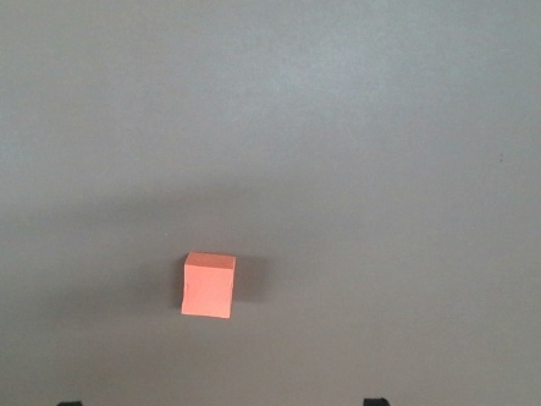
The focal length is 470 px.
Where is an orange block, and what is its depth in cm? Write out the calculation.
Position in the image: (208, 292)
Opposite edges: (205, 315), (210, 254)
Apparent size = √((210 − 205)² + (315 − 254)²) = 61 px
True size ≈ 7.6 cm
Distance from the camera = focal length × true size / apparent size = 470 × 7.6 / 61 = 58.6 cm
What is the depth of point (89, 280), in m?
0.625
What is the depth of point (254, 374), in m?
0.657
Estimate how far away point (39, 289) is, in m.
0.627
